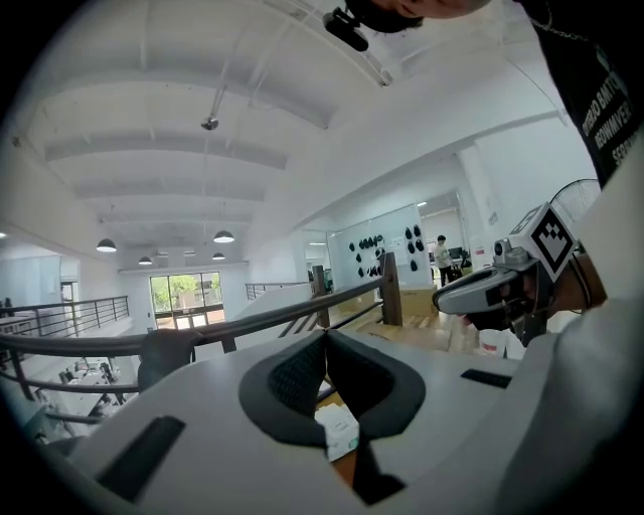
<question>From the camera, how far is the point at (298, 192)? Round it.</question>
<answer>Depth: 111 inches.</answer>
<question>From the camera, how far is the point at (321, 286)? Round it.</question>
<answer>Depth: 104 inches.</answer>
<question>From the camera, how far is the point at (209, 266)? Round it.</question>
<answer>Depth: 191 inches.</answer>
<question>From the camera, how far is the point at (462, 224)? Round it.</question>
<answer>Depth: 182 inches.</answer>
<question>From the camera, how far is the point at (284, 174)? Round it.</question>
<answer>Depth: 127 inches.</answer>
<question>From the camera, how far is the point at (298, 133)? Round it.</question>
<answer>Depth: 93 inches.</answer>
